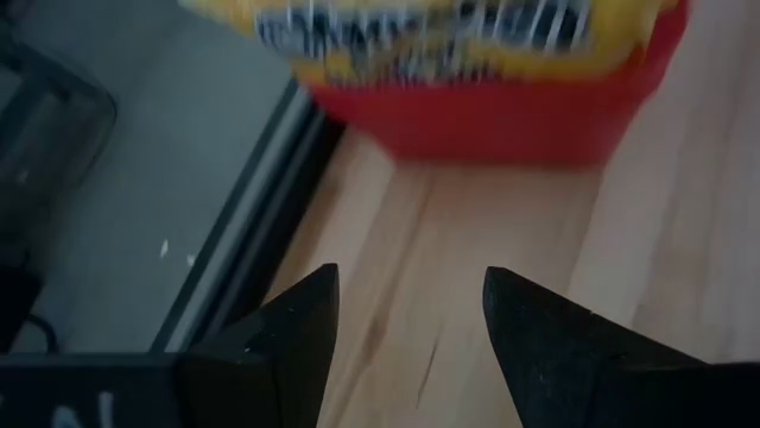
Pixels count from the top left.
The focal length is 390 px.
On which side, left or right, of the fingers is the red bin at pixel column 515, row 123?
(a) left (b) right

b

What's the end-effector-frame vertical offset between the gripper's line and the red bin at pixel column 515, row 123?
(a) down 1.6 in (b) up 1.6 in

b

How far does the arm still need to advance before the fingertips are even with the red bin at pixel column 515, row 123?
(a) 1.3 in (b) 0.6 in (c) 2.9 in (d) 0.3 in

a

